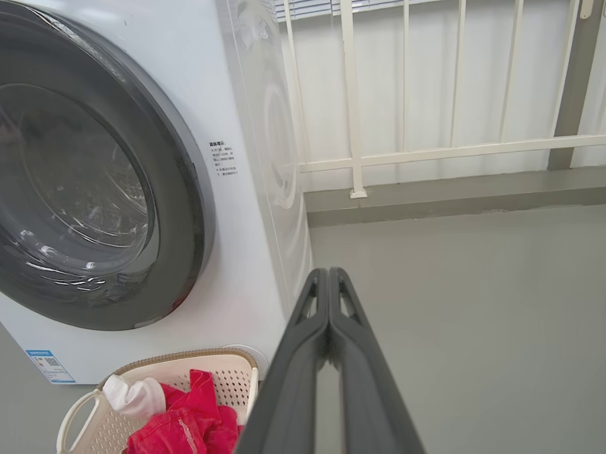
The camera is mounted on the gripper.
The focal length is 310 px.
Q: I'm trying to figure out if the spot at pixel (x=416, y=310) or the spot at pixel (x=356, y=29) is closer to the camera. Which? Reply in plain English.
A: Between the spot at pixel (x=416, y=310) and the spot at pixel (x=356, y=29), the lens is nearest to the spot at pixel (x=416, y=310).
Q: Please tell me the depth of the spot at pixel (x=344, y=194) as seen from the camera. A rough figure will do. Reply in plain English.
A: The distance from the camera to the spot at pixel (x=344, y=194) is 1264 mm.
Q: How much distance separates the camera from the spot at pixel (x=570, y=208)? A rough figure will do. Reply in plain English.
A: Along the camera's viewing axis, the spot at pixel (x=570, y=208) is 1024 mm out.
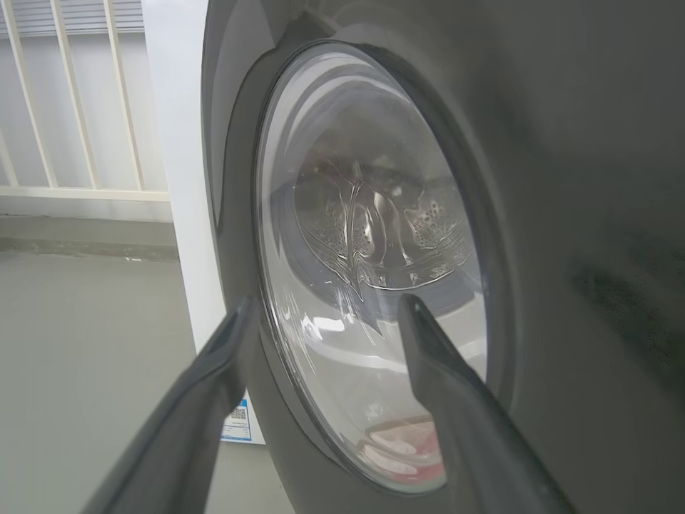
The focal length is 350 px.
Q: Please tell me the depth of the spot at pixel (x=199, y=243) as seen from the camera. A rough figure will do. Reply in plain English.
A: The distance from the camera to the spot at pixel (x=199, y=243) is 440 mm.
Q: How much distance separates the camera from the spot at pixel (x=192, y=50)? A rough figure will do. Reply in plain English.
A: Along the camera's viewing axis, the spot at pixel (x=192, y=50) is 353 mm out.
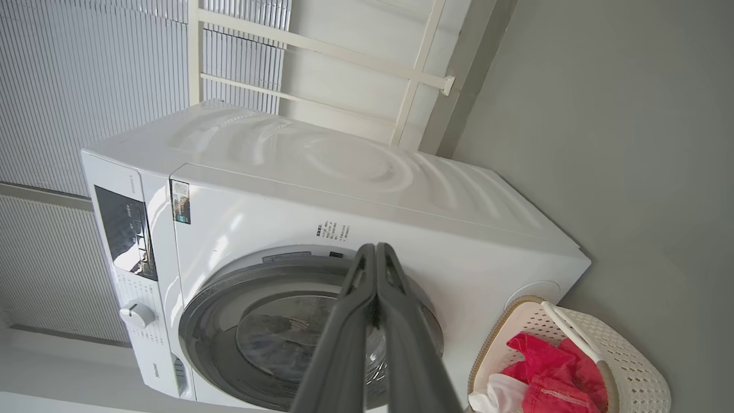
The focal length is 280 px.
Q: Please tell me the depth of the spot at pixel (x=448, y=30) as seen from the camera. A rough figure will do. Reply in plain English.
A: The distance from the camera to the spot at pixel (x=448, y=30) is 1049 mm.
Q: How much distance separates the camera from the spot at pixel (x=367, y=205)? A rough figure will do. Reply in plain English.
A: Along the camera's viewing axis, the spot at pixel (x=367, y=205) is 427 mm out.
